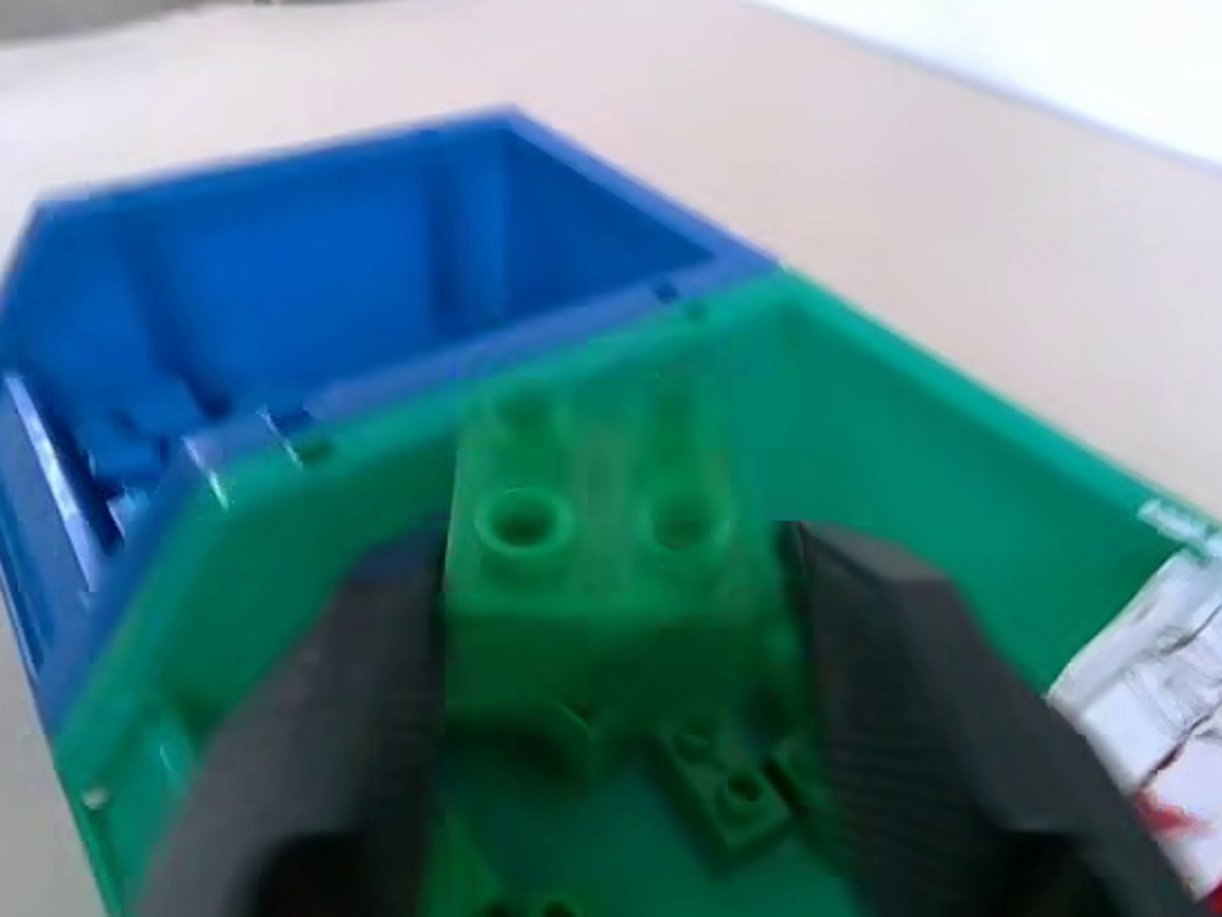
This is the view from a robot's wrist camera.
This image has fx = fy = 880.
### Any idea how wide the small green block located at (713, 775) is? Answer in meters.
roughly 0.017 m

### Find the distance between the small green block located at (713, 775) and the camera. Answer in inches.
roughly 7.2 in

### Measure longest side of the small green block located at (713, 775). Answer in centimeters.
roughly 3.0 cm

